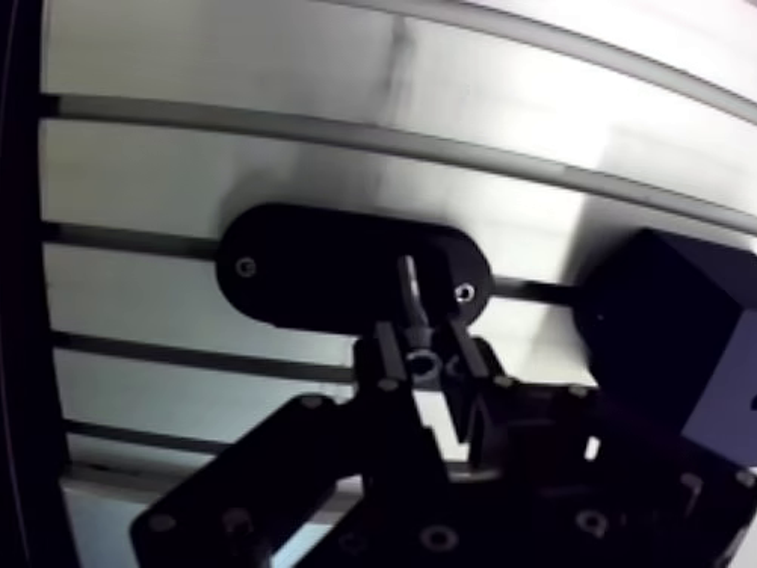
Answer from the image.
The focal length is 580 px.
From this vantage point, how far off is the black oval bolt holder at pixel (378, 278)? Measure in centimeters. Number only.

21.1

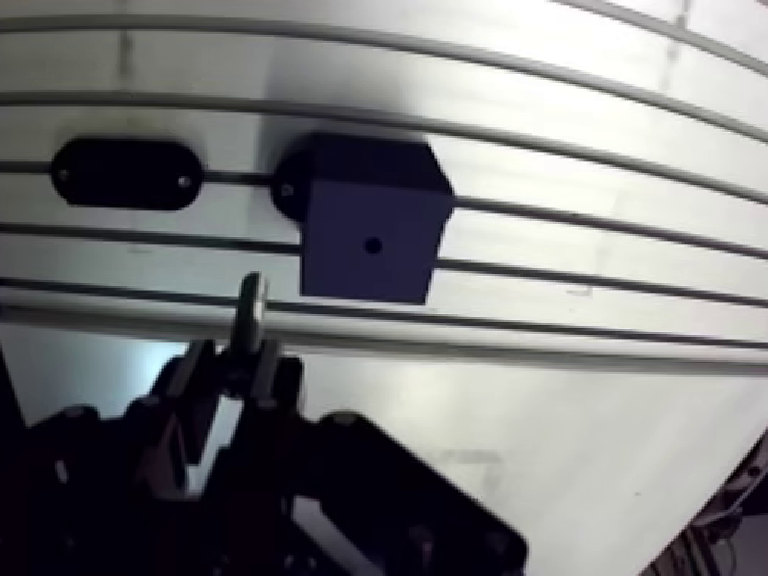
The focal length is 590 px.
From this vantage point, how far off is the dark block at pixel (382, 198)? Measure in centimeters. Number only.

30.4

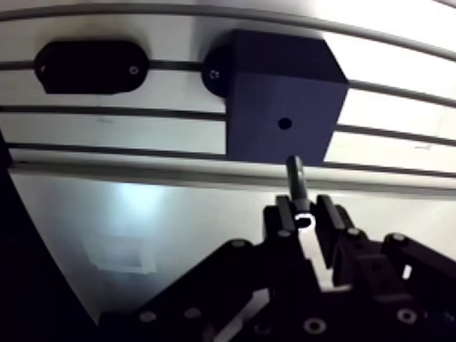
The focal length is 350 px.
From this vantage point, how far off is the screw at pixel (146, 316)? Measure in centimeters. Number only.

9.2

